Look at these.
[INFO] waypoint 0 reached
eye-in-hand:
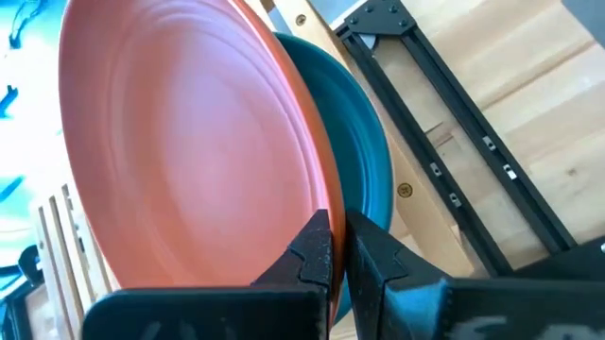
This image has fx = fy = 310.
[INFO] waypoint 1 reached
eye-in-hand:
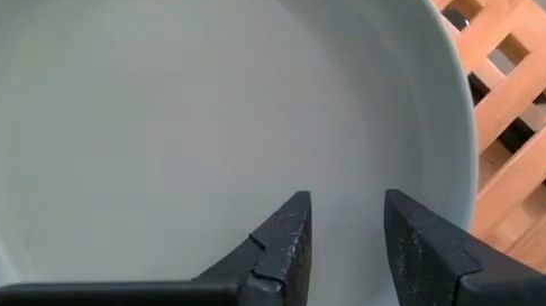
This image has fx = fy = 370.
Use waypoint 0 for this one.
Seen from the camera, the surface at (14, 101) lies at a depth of 2.31 m.
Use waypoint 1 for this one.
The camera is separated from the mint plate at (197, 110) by 0.15 m.
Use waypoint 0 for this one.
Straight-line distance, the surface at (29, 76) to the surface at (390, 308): 3.10 m.
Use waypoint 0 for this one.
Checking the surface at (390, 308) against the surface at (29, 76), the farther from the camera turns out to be the surface at (29, 76).
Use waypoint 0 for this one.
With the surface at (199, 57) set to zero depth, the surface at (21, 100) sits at 2.12 m.
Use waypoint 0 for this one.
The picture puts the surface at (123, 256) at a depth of 0.19 m.
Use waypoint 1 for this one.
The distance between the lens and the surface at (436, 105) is 0.12 m.
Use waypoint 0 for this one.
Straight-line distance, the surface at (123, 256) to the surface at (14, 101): 3.05 m.
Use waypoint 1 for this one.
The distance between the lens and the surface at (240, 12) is 0.15 m.
